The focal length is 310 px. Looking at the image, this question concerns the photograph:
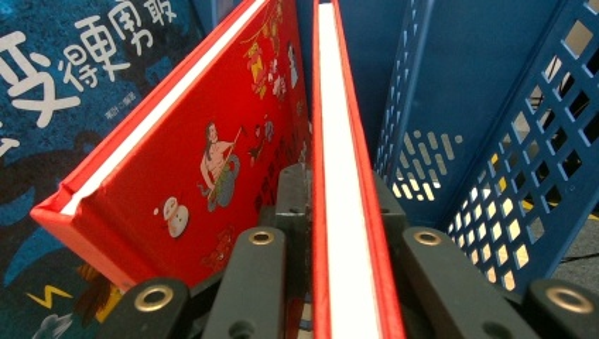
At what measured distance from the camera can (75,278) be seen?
0.486ft

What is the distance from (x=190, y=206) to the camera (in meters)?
0.10

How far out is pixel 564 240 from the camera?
0.14 metres

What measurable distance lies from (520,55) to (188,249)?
219 millimetres

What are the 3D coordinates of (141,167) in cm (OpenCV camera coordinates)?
(-3.4, 0.0, 6.7)

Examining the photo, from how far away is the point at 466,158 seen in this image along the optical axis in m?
0.26

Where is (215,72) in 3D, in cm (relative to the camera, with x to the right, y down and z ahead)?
(-2.6, -3.0, 9.6)

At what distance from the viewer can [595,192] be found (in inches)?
4.93

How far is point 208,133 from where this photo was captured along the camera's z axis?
0.10 meters

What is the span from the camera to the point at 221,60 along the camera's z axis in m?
0.10

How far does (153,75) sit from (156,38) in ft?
0.07

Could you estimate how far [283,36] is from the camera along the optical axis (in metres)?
0.17

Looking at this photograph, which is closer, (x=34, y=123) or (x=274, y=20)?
(x=34, y=123)

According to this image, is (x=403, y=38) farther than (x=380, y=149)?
No

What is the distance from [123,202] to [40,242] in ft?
0.33

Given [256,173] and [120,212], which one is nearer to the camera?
[120,212]

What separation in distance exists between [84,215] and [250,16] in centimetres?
10.5
